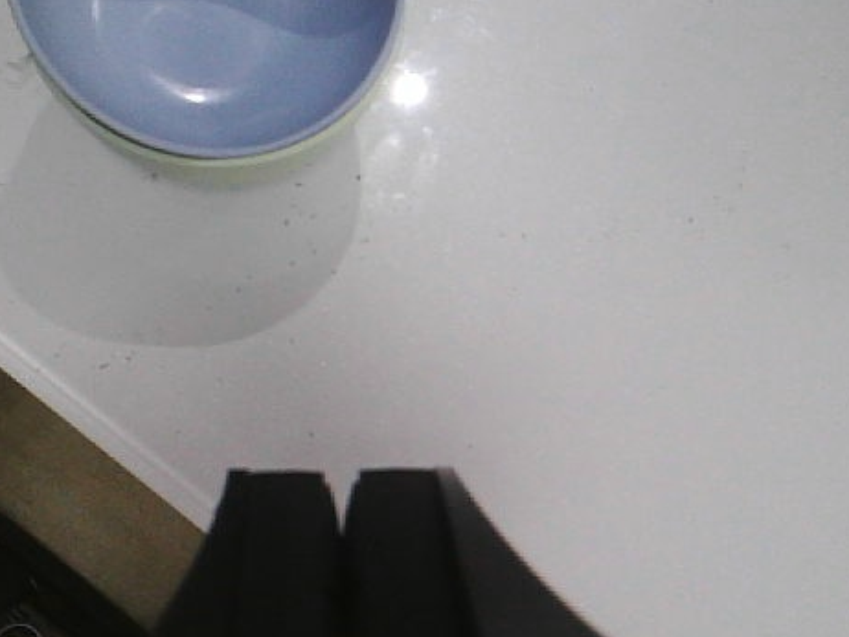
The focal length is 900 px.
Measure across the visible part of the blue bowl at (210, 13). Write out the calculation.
True size: about 13.0 cm
Edge pixels: (15, 17), (396, 17)
Apparent size = 396 - 15 = 381 px
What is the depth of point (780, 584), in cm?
32.5
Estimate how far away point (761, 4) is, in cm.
41.0
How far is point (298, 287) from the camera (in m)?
0.35
